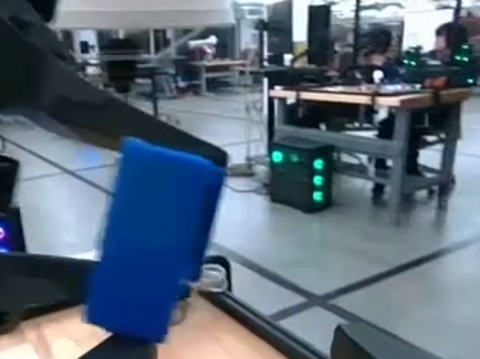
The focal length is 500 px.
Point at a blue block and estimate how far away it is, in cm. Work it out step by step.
Location: (155, 242)
Edge pixels: (104, 231), (203, 255)
Size in pixels = sqrt((203 - 104)**2 + (255 - 231)**2) = 102 px
Physical size ~ 2.0 cm
Depth = focal length * physical size / size in pixels = 500 * 2.0 / 102 = 9.8 cm
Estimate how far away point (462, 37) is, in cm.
338.3
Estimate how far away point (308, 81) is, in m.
3.853
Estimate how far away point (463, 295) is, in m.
2.419
